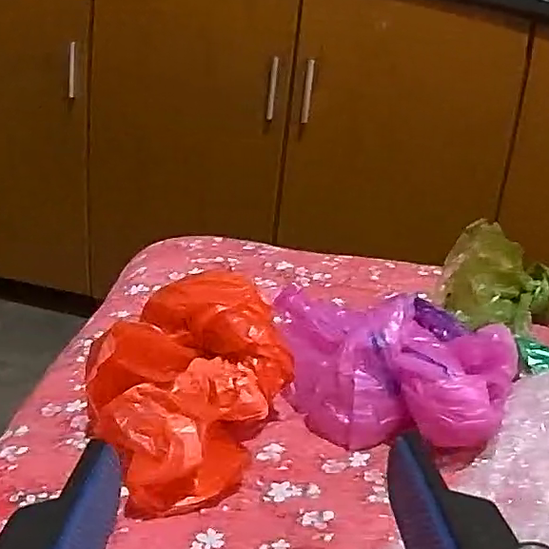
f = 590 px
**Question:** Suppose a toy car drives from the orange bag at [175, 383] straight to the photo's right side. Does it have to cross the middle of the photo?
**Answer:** yes

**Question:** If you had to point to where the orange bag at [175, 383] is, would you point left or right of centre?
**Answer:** left

